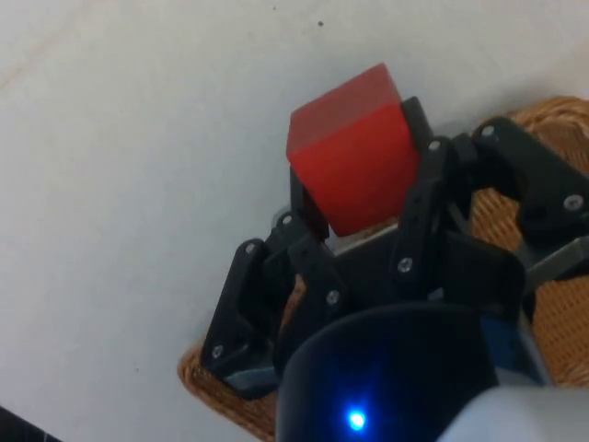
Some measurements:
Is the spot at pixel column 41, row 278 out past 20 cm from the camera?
yes
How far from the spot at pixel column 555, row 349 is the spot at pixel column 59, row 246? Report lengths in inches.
17.7 in
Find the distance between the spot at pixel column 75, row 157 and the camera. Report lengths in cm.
44.4 cm
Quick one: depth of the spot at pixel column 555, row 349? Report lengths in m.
0.503 m
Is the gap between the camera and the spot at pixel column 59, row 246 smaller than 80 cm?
yes
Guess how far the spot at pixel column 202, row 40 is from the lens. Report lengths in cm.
38.3 cm
